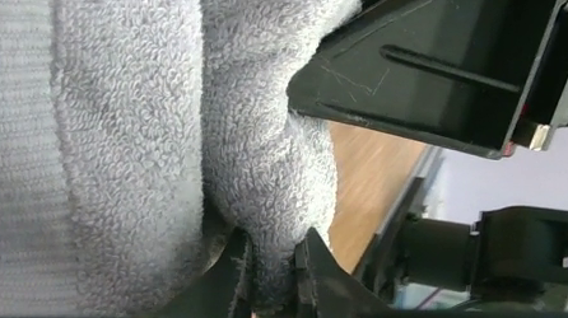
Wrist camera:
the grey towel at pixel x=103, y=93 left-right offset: 3.5cm to the left.
